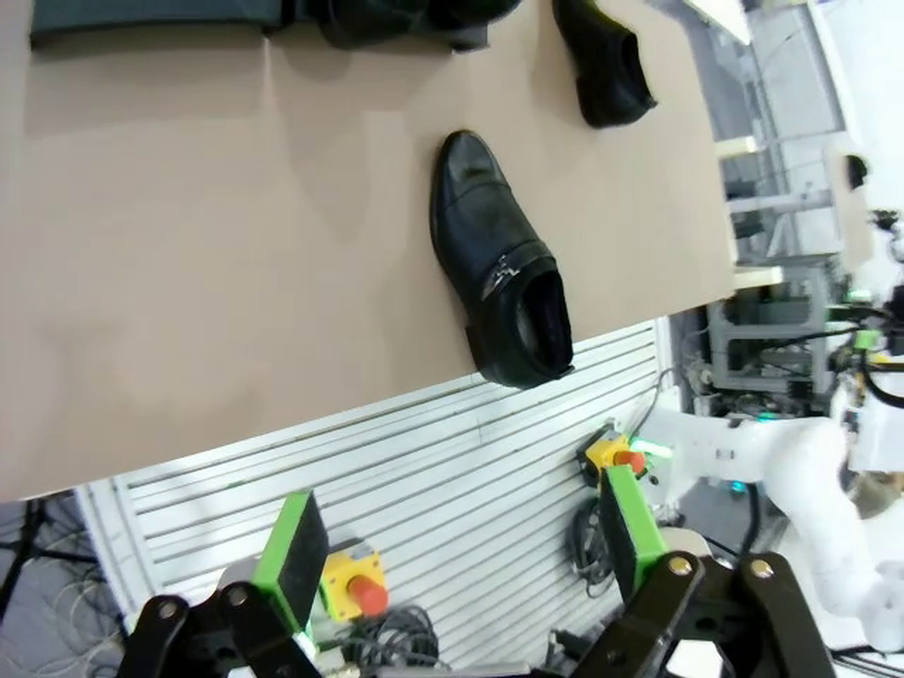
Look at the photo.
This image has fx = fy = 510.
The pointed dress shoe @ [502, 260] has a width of 4.1 in.
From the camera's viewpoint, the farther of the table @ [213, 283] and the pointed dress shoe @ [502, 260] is the pointed dress shoe.
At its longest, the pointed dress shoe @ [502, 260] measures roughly 10.6 in.
